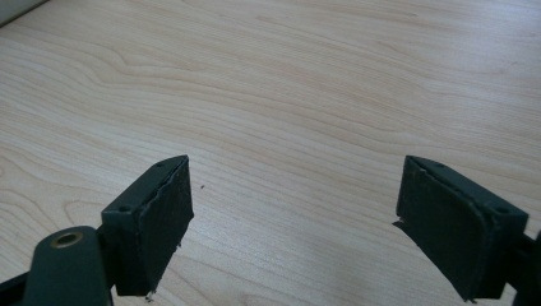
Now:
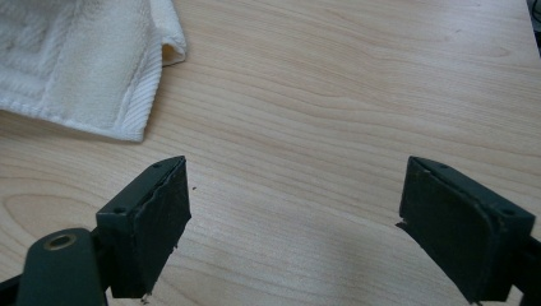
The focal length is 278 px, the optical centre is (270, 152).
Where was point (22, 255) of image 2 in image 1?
hidden
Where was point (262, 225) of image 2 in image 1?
[333, 256]
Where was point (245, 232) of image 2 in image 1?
[318, 262]
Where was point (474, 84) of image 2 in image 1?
[534, 120]
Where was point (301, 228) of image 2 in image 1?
[371, 261]
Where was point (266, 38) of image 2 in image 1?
[322, 71]
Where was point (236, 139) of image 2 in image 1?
[303, 171]
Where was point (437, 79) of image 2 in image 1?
[494, 114]
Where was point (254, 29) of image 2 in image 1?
[310, 62]
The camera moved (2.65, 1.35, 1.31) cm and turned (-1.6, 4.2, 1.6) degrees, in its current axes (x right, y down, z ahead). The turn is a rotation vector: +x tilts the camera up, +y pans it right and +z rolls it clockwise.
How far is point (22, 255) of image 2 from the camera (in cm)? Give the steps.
Same point in image 1: hidden, so can't triangulate
Estimated depth ≈ 11.9 cm
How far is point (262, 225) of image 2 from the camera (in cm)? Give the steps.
Same point in image 1: (333, 256)
Lens distortion: small
With the camera's turn undone = (333, 256) rotated by (1.6, -4.2, -1.6) degrees = (314, 244)
Shift in x = 314 - 262 = 52 px
Pixels from centre = 314 - 270 = 44 px
Depth = (focal length · move right - pixels from centre · move ahead) / shift = (278 · 2.65 - 44 · 1.31) / 52 = (736.7 - 57.64) / 52 = 679.06 / 52 = 13.1 cm
